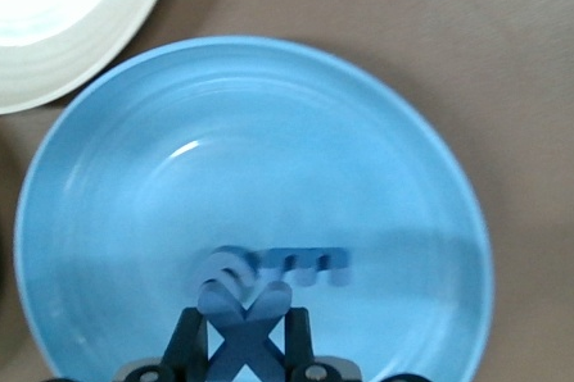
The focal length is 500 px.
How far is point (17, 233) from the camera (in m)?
0.220
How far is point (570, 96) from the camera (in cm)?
19.3
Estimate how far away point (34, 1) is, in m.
0.223
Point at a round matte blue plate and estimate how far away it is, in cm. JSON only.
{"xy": [253, 142], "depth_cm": 21.3}
